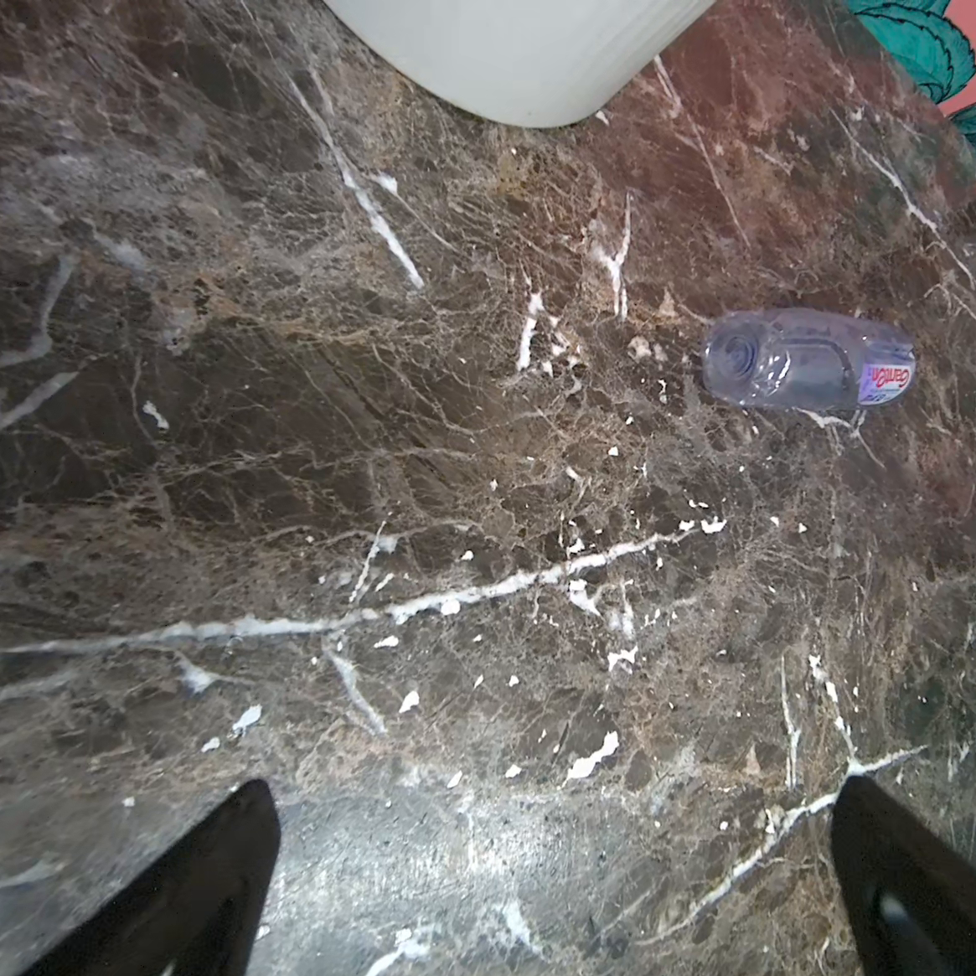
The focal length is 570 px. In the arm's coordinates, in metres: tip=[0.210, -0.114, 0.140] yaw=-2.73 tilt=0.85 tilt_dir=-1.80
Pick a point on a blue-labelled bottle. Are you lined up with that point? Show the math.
Blue-labelled bottle: at (792, 358)
Spot straight below the gripper: (334, 699)
Offset right in the picture ~ 0.207 m
Offset up in the picture ~ 0.147 m
Picture right, in the arm's axes = (cos(yaw), sin(yaw)) = (cos(-2.73), sin(-2.73)) = (-0.916, -0.400)
Picture up, in the arm's axes = (-sin(yaw), cos(yaw)) = (0.400, -0.916)
Move = offset right * picture right + offset up * picture up = 0.207 * (-0.916, -0.400) + 0.147 * (0.400, -0.916) = (-0.131, -0.217) m
Target = tip + move = (0.210, -0.114) + (-0.131, -0.217) = (0.079, -0.331) m
Length of the move = sqrt((-0.131)**2 + (-0.217)**2) = 0.253 m
Lined up (within 0.02 m)? 0.253 >= 0.02, so no
